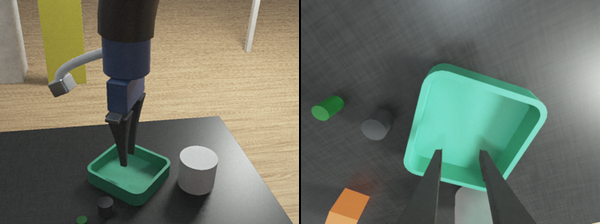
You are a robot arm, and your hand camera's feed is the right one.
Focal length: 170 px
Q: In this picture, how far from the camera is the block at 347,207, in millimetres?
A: 219 mm
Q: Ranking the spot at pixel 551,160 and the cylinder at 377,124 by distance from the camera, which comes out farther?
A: the spot at pixel 551,160
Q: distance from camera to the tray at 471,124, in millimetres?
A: 178 mm
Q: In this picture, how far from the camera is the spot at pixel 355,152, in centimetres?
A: 20.6 cm
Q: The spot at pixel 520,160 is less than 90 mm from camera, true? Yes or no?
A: no
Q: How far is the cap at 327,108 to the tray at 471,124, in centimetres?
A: 13.5 cm
